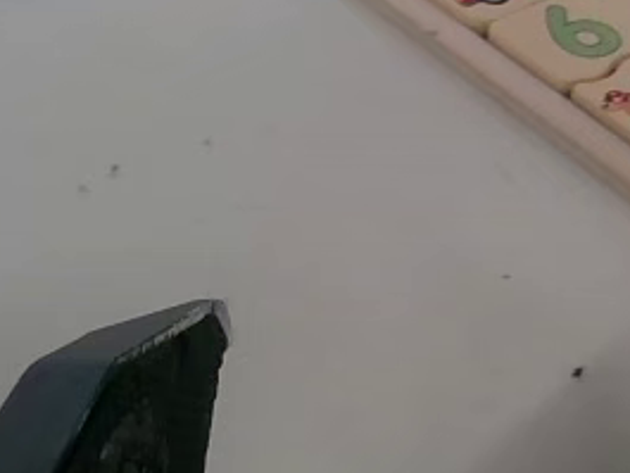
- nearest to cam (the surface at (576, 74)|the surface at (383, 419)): the surface at (383, 419)
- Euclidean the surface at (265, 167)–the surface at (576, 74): 7 centimetres
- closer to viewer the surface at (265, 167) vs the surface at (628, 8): the surface at (265, 167)
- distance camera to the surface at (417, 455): 13 centimetres
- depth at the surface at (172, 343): 9 centimetres
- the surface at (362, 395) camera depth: 14 centimetres
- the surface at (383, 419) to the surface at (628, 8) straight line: 12 centimetres
